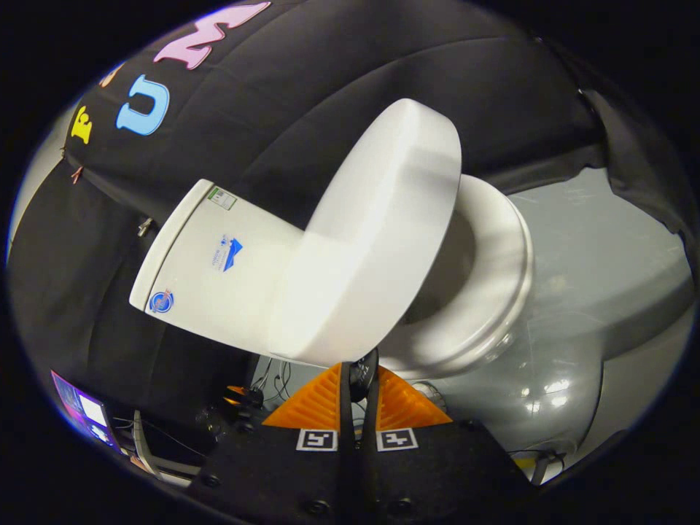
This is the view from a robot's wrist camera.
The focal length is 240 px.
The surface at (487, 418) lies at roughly 35.5 cm from the camera.
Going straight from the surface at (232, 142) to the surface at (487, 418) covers 111.8 cm.
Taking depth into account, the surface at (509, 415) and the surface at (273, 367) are 108.0 cm apart.
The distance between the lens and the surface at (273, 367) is 106.9 cm.
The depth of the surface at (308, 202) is 83.6 cm.
